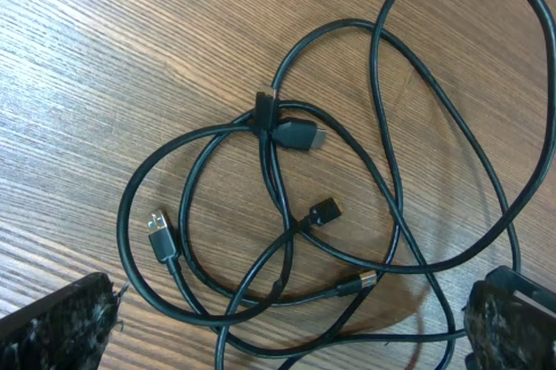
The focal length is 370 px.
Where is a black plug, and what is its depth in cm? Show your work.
Pixel: (298, 135)
Edges: (296, 149), (301, 119)
Span in pixels = sqrt((301 - 296)^2 + (149 - 119)^2) = 30 px
Physical span ≈ 2.1 cm
Depth = focal length * physical span / span in pixels = 370 * 2.1 / 30 = 25.9 cm
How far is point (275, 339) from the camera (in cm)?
26.4
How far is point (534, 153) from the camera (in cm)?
34.0
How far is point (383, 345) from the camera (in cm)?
29.2
